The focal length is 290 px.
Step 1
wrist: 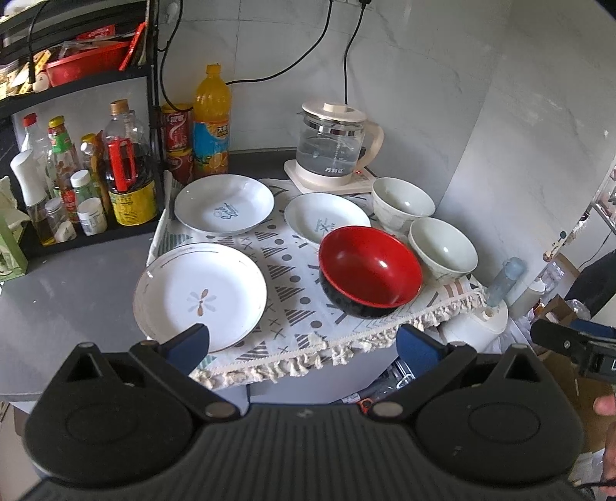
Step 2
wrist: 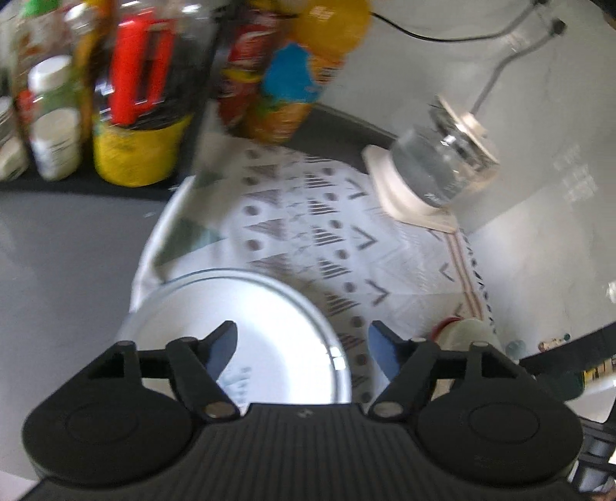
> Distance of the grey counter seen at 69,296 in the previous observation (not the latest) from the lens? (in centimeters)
roughly 37.8 centimetres
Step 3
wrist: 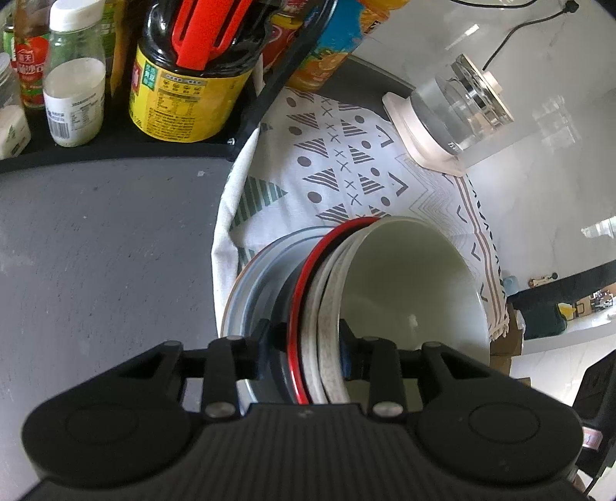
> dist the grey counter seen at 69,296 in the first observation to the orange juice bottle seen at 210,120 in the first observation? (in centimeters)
roughly 44.4 centimetres
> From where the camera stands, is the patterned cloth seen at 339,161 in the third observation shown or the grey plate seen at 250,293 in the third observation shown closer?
the grey plate
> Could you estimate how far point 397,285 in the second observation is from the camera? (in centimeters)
roughly 40.4 centimetres
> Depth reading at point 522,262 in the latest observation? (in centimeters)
roughly 93.7 centimetres
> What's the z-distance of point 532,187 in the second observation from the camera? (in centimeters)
roughly 79.7 centimetres
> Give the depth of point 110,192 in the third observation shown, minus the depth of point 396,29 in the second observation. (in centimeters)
-11.4 centimetres
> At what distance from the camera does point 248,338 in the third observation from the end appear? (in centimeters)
roughly 39.1 centimetres
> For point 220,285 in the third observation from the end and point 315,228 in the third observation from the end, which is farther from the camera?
point 315,228 in the third observation from the end
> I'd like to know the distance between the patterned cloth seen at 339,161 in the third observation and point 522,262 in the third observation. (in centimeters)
roughly 104.8 centimetres
